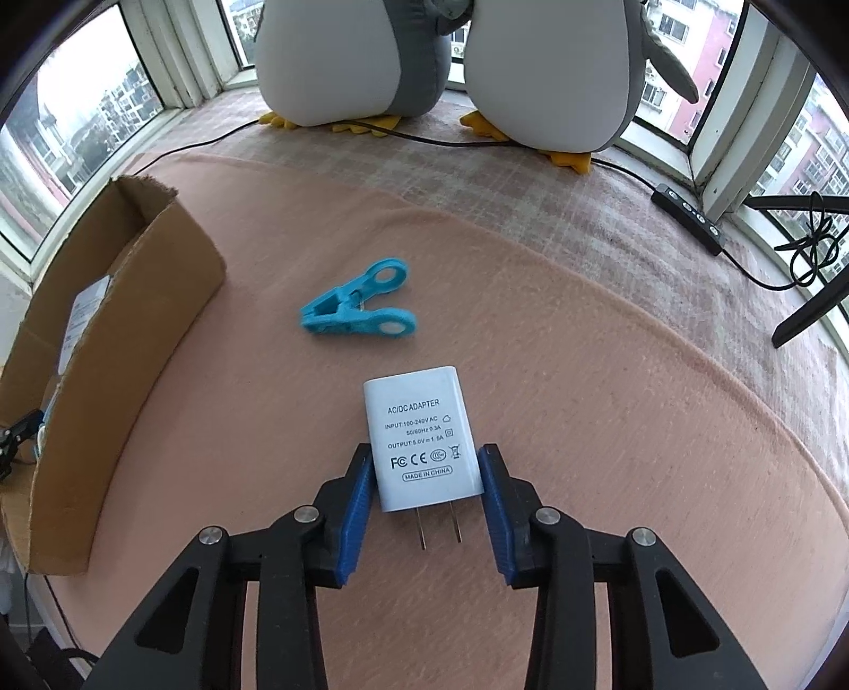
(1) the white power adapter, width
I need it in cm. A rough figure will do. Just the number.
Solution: 3
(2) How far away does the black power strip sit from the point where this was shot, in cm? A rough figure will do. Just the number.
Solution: 17
